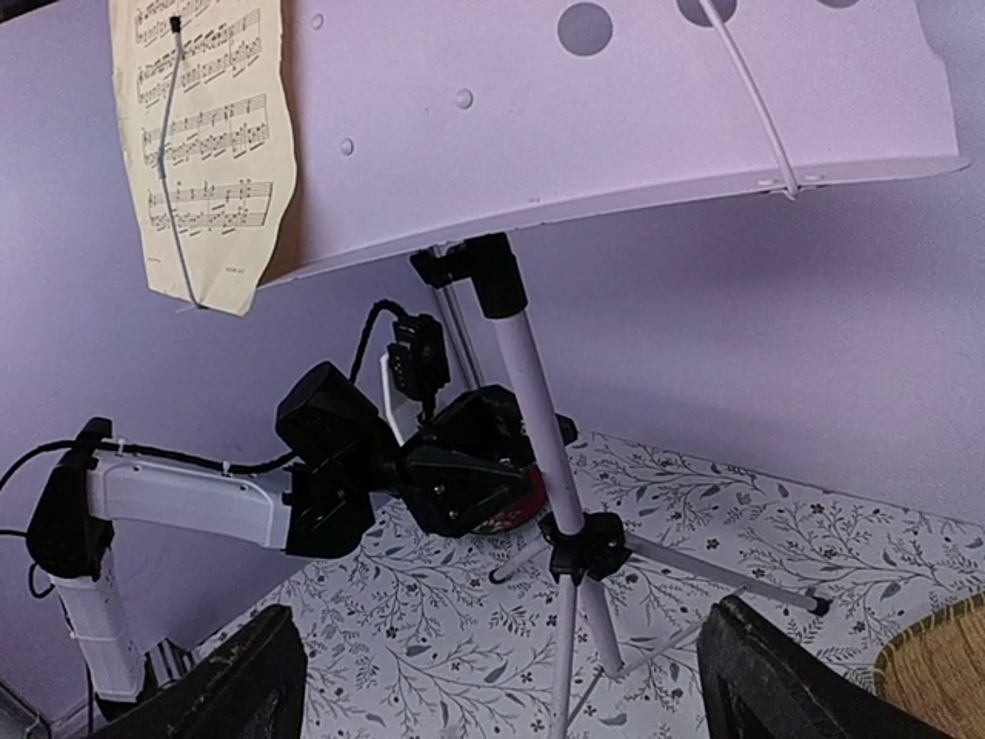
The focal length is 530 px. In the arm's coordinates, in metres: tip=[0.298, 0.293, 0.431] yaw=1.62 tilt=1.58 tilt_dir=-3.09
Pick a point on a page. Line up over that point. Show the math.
Page: pixel (231, 168)
Spot straight below the gripper: below the image
Offset right in the image ≈ -0.118 m
Offset up in the image ≈ 0.214 m
Image right, in the arm's axes = (cos(yaw), sin(yaw)) = (cos(1.62), sin(1.62)) = (-0.049, 0.999)
Image up, in the arm's axes = (-sin(yaw), cos(yaw)) = (-0.999, -0.049)
Move = offset right × image right + offset up × image up = -0.118 × (-0.049, 0.999) + 0.214 × (-0.999, -0.049) = (-0.208, -0.128) m
New position = tip + move = (0.298, 0.293) + (-0.208, -0.128) = (0.090, 0.165) m
Length of the move = √((-0.208)² + (-0.128)²) = 0.244 m
Lined up to begin with (within 0.02 m)? 0.244 ≥ 0.02, so no
